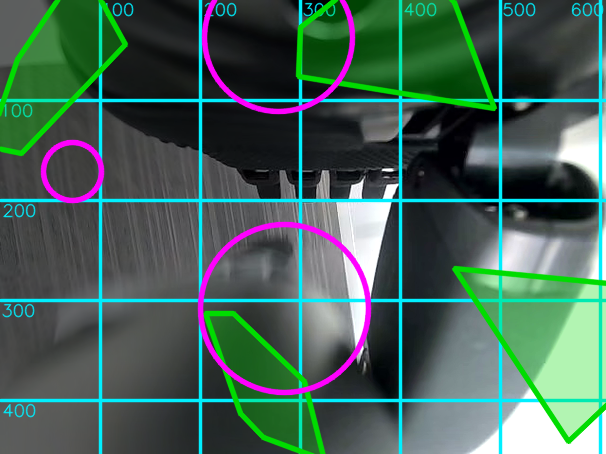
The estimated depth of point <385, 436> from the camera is 0.059 metres.
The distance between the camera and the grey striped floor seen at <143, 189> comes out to 0.575 metres.
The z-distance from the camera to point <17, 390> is 0.065 metres.
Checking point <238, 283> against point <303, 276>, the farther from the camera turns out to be point <303, 276>.
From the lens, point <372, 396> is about 0.065 metres away.
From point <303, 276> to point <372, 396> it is 0.580 metres.
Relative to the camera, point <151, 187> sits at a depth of 0.578 metres.
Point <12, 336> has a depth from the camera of 0.531 metres.
